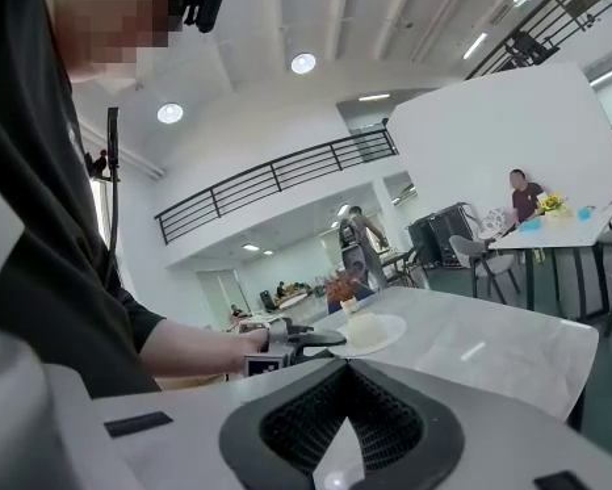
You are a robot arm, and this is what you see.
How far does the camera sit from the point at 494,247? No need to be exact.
About 0.9m.
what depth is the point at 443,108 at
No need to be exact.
The depth is 2.6m.
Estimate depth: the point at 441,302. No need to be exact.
It's roughly 0.7m from the lens.
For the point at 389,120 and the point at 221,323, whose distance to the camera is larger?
Farther: the point at 221,323
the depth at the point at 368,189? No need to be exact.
Depth: 4.9m.
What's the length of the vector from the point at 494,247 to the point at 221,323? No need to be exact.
6.1m or so.
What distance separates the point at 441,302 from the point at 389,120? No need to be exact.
Approximately 5.1m.
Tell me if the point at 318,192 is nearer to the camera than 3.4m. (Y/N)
N
